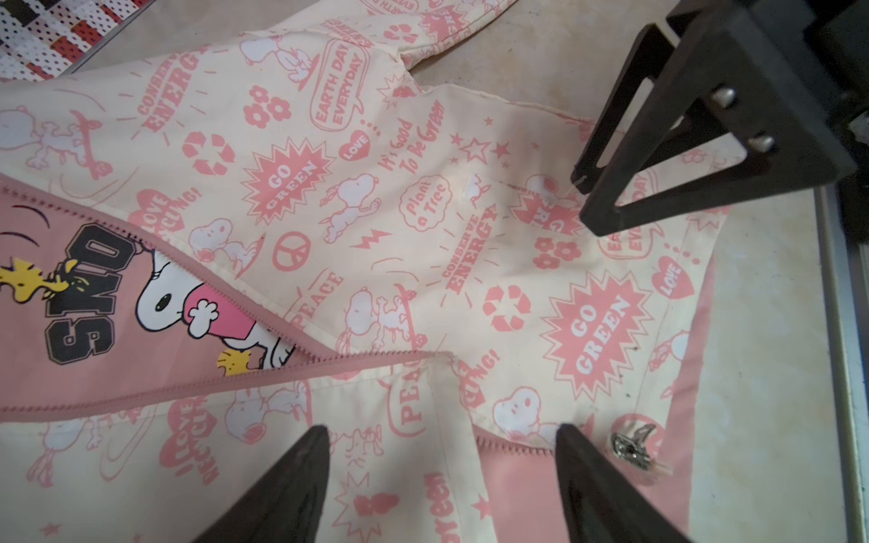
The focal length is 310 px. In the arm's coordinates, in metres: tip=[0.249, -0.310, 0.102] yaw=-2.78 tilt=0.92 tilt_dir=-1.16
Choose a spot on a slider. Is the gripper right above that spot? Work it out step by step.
Slider: pixel (632, 446)
Where the gripper would land: (449, 434)
Error right in the picture ≈ 0.096 m
Error up in the picture ≈ -0.006 m
Picture right, in the arm's axes = (cos(yaw), sin(yaw)) = (cos(-2.78), sin(-2.78)) = (-0.935, -0.354)
Picture up, in the arm's axes = (-sin(yaw), cos(yaw)) = (0.354, -0.935)
Move = error right * picture right + error up * picture up = 0.096 * (-0.935, -0.354) + (-0.006) * (0.354, -0.935) = (-0.092, -0.028) m
Goal = tip + move = (0.249, -0.310) + (-0.092, -0.028) = (0.157, -0.338) m
Length of the move = sqrt((-0.092)^2 + (-0.028)^2) = 0.096 m
Lined up (within 0.02 m)? 0.096 >= 0.02, so no
